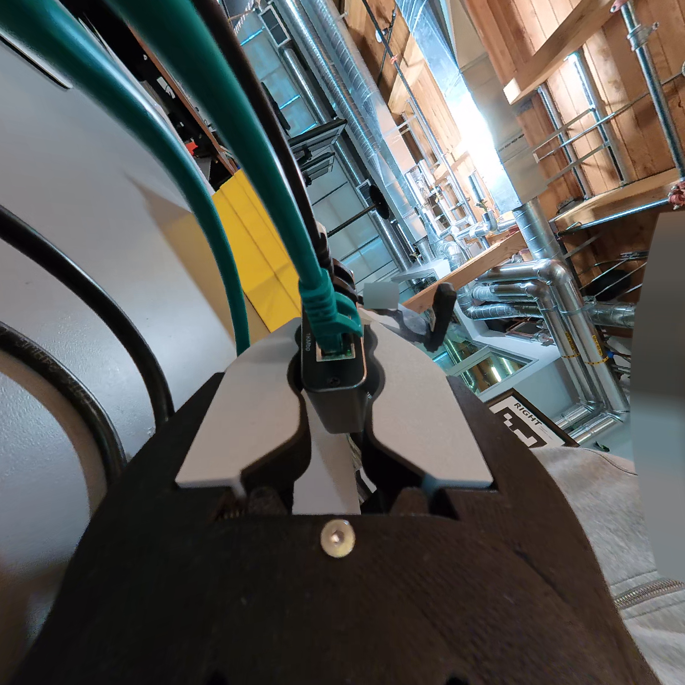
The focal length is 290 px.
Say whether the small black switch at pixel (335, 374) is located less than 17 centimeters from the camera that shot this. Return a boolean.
True
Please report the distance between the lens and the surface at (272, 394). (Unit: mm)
85 millimeters.
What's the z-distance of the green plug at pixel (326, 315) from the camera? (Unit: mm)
82 millimeters.
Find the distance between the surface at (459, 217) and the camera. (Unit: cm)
463.7 centimeters.
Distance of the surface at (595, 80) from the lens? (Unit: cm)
222.8 centimeters.
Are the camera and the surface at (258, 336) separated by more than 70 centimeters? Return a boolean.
False
